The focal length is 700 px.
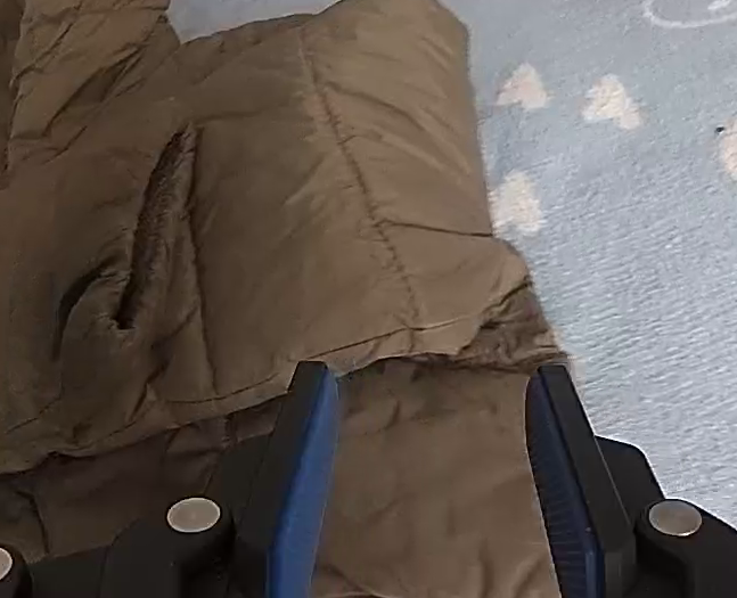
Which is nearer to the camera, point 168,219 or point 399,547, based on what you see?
point 399,547

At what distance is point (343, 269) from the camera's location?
218mm

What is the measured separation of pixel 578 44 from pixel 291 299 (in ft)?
0.689

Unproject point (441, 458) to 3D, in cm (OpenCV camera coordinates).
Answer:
(2.2, 5.0, 21.3)

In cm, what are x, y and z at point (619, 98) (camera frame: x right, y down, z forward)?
(11.7, -9.2, 30.0)

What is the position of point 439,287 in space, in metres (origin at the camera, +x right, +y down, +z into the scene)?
(0.022, -0.004, 0.222)

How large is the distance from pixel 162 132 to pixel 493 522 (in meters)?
0.207

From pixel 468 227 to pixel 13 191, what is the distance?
248mm

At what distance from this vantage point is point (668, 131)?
0.283 m

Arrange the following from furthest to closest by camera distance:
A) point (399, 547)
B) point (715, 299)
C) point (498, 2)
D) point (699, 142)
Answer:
point (498, 2)
point (699, 142)
point (715, 299)
point (399, 547)

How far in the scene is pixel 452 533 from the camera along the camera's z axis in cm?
19.8

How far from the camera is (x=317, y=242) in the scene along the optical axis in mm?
223

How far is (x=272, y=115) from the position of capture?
0.832 feet

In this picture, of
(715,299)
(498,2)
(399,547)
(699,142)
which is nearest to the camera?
(399,547)

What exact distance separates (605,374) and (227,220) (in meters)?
0.147

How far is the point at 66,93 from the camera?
1.212ft

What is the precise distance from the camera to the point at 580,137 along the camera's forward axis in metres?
0.297

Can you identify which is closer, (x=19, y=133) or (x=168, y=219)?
(x=168, y=219)

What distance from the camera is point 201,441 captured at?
0.810 feet

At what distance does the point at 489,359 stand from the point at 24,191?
9.85 inches

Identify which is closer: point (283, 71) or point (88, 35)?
point (283, 71)

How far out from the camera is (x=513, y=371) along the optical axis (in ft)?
0.760

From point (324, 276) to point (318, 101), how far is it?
7.3 cm
